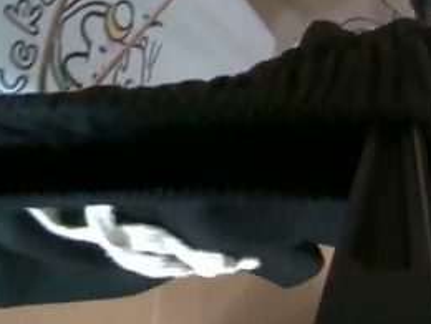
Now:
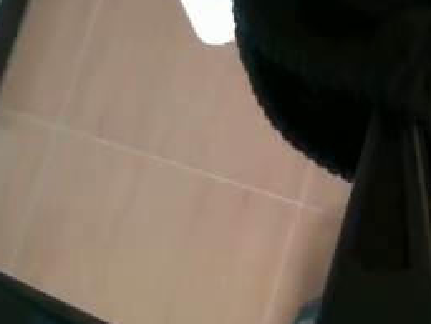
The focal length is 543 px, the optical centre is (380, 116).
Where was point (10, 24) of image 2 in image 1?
out of view
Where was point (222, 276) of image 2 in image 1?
out of view
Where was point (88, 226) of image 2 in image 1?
out of view
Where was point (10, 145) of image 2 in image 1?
out of view
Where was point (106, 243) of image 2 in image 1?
out of view
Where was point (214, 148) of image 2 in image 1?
out of view
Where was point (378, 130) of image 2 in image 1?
on the gripper
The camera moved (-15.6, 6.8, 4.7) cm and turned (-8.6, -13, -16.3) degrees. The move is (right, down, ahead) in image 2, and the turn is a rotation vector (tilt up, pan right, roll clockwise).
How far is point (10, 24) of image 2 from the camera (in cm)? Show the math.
Match in image 1: out of view, so can't triangulate
Depth ≈ 162.7 cm
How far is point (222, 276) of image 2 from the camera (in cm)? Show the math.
Match in image 1: out of view, so can't triangulate
Depth ≈ 136.8 cm
